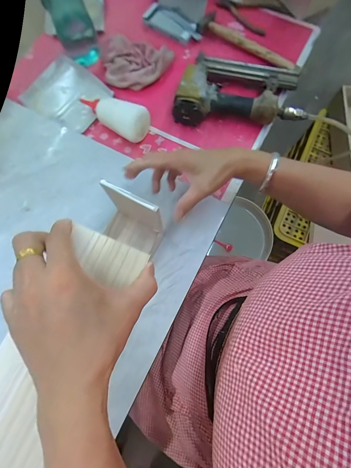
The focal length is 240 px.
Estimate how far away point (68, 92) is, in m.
0.50
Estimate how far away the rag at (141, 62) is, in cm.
51.5
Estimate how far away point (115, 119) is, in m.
0.44
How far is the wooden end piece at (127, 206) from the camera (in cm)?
36.9
